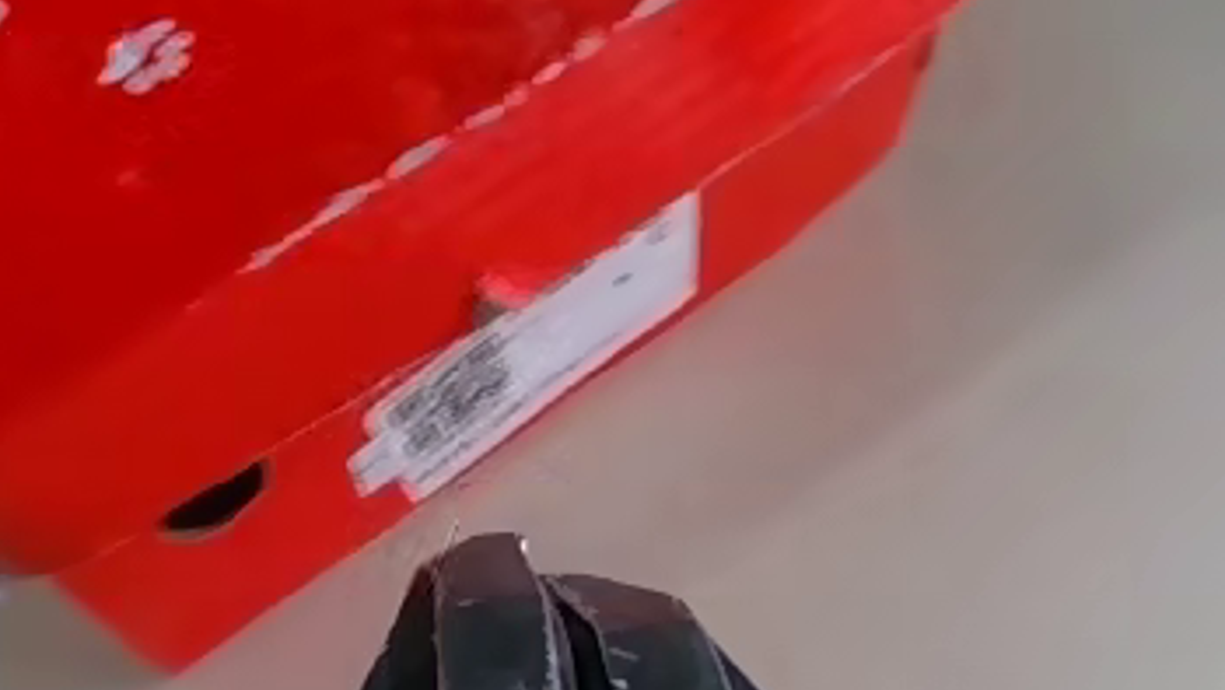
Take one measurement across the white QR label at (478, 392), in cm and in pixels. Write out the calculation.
True span ≈ 5.8 cm
Opposite edges: (359, 482), (698, 228)
Span in pixels = √((698 - 359)² + (482 - 228)²) = 424 px
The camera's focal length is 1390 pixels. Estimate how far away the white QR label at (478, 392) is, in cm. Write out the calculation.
Depth = focal length · true span / span in pixels = 1390 · 5.8 / 424 = 19.0 cm
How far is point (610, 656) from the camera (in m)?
0.078
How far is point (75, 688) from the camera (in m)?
0.204
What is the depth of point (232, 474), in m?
0.157
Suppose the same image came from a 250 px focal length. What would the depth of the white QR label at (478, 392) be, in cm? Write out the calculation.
Depth = focal length · true span / span in pixels = 250 · 5.8 / 424 = 3.4 cm
